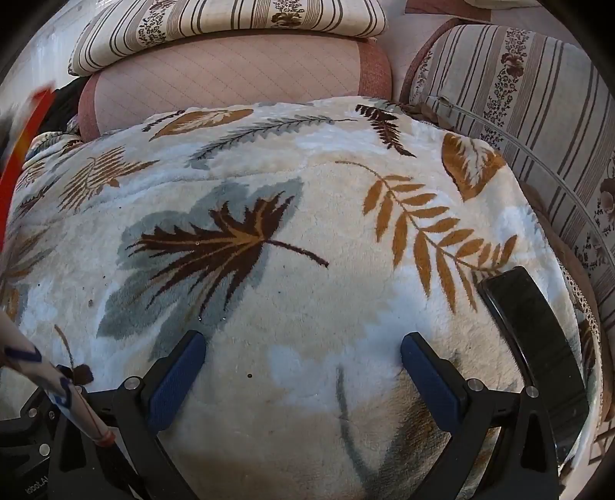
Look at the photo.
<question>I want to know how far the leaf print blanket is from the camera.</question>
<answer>14.3 centimeters</answer>
